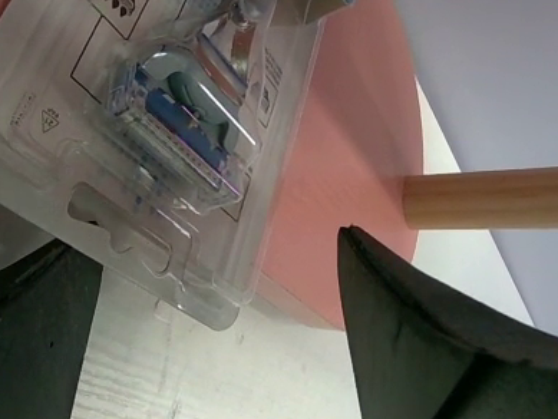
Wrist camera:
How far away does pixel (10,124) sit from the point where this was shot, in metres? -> 0.11 m
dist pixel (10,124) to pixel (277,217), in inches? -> 4 in
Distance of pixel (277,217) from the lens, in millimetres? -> 201 mm
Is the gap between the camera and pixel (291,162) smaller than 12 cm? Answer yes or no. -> no
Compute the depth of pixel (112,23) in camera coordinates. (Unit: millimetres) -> 131 mm
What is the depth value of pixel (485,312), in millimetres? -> 93 mm
